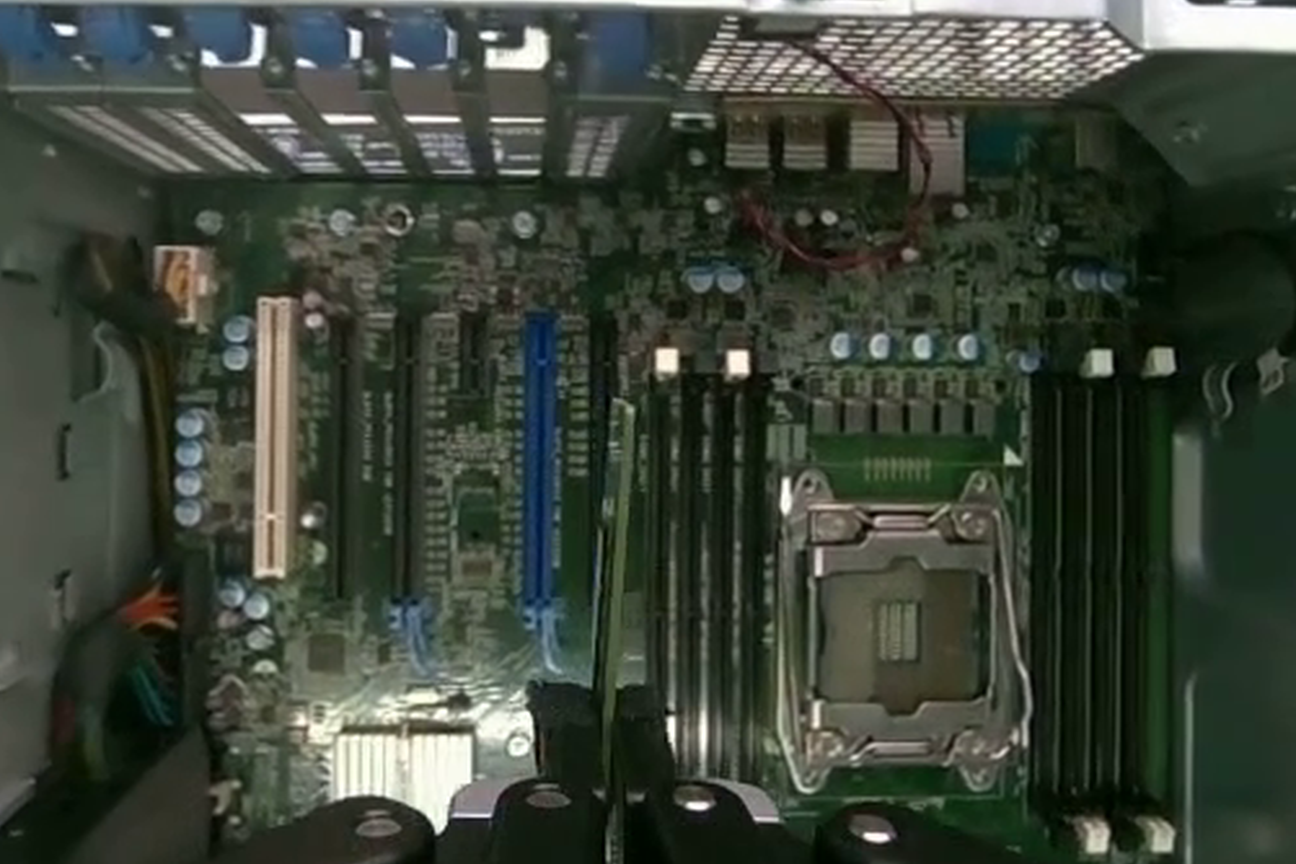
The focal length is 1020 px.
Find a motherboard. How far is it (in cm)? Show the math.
Position in the image: (880, 368)
Opposite edges: (174, 500), (1165, 500)
Span in the image = 1165 − 174 = 991 px
Actual span ≈ 31.7 cm
Distance from the camera = focal length × actual span ÷ span in the image = 1020 × 31.7 ÷ 991 = 32.6 cm
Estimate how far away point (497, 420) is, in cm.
32.5
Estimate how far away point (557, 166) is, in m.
0.30
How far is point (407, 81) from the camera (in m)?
0.22
